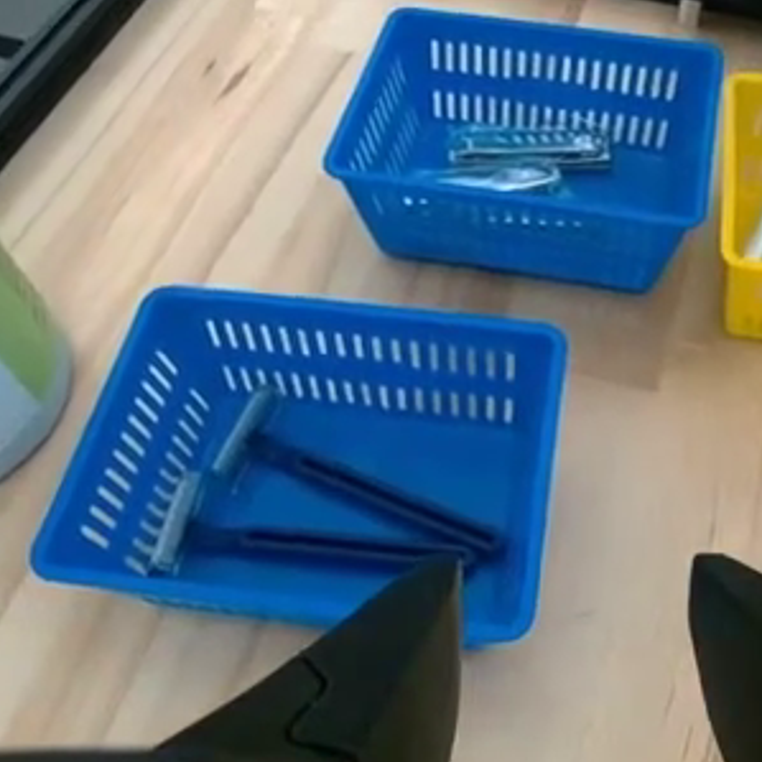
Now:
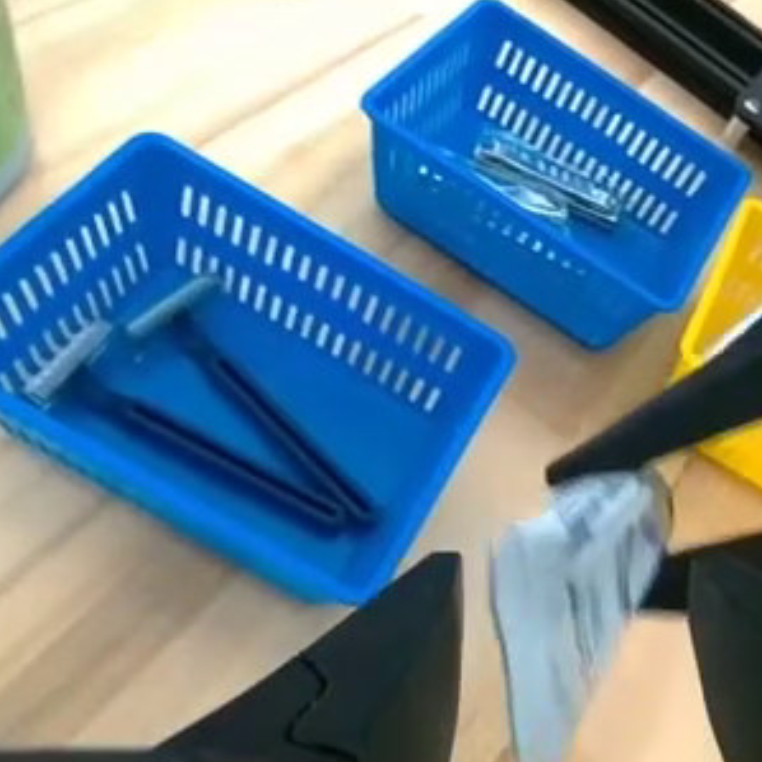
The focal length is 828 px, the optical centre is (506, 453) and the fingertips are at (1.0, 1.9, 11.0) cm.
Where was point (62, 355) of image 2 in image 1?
[169, 518]
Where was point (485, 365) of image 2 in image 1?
[542, 358]
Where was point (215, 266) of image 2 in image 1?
[263, 377]
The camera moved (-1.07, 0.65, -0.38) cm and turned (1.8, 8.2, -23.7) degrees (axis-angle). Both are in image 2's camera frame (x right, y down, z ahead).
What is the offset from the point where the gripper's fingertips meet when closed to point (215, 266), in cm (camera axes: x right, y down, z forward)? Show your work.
Match in image 1: (263, 377)
Lens distortion: small
Corrected for the turn = (263, 377) rotated by (-1.8, -8.2, 23.7) degrees = (182, 279)
Disparity in x = 182 - 215 = -33 px
Pixels from centre = 182 - 506 = -324 px
Depth = (focal length * move right - pixels from centre * move ahead) / disparity = (828 * (-1.07) - (-324) * (-0.38)) / (-33) = (-885.96 - 123.12) / (-33) = -1009.08 / (-33) = 30.6 cm
Right of the camera = (x - centre x) * depth / focal length = (215 - 506) * 30.6 / 828 = -10.8 cm
Down from the camera = (y - centre y) * depth / focal length = (266 - 453) * 30.6 / 828 = -6.9 cm
Offset = (right, down, depth) - fingertips = (-10.8, -6.9, 30.6) - (1.0, 1.9, 11.0) = (-11.8, -8.8, 19.6) cm
Between the fingers? no
